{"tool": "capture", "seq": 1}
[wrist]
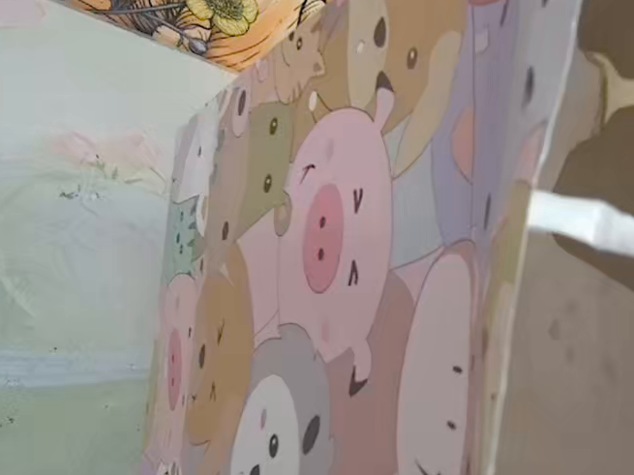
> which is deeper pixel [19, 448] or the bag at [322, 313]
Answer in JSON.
{"answer": "pixel [19, 448]"}
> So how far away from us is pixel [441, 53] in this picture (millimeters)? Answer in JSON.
{"answer_mm": 124}
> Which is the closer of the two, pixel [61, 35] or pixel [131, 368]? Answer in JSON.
{"answer": "pixel [131, 368]"}
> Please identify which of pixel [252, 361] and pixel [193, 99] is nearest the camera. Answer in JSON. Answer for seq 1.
{"answer": "pixel [252, 361]"}
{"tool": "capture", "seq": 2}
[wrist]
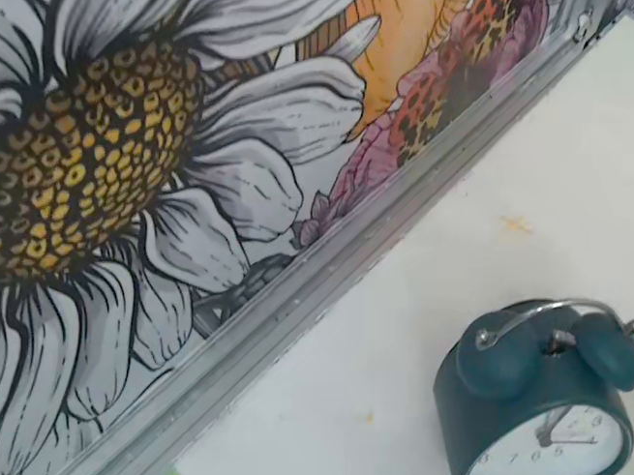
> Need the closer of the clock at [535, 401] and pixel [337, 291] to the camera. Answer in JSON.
{"answer": "clock at [535, 401]"}
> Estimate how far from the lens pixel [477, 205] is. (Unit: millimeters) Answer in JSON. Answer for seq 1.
{"answer_mm": 105}
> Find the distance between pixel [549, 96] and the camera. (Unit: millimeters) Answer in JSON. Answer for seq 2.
{"answer_mm": 469}
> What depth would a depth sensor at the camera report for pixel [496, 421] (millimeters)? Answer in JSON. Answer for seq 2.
{"answer_mm": 280}
